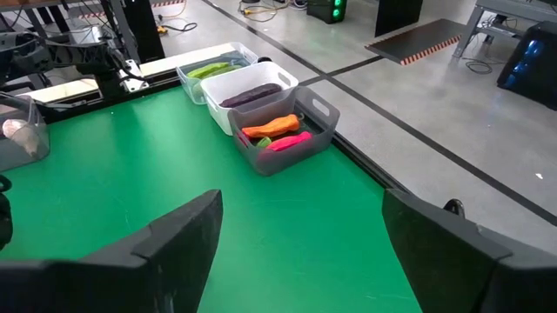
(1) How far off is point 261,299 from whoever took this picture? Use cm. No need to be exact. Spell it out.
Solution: thirty-eight centimetres
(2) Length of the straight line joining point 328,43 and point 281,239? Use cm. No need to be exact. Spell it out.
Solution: three hundred twenty-six centimetres
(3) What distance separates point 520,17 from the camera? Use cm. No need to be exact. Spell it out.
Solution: two hundred forty-six centimetres
